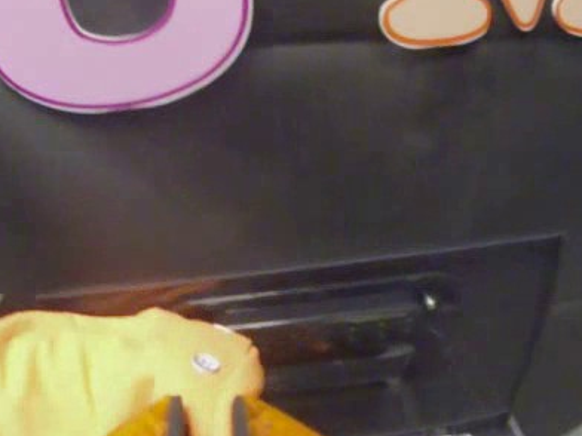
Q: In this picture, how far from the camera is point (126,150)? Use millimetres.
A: Close to 426mm.
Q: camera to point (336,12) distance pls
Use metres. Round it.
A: 0.38m or so.
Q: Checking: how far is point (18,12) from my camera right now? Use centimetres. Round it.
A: That's 34cm.
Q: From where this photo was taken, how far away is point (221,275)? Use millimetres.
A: Point (221,275) sits about 274mm away.
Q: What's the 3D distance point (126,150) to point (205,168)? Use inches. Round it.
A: Around 3in, point to point.
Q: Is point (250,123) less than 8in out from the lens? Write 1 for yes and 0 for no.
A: 0
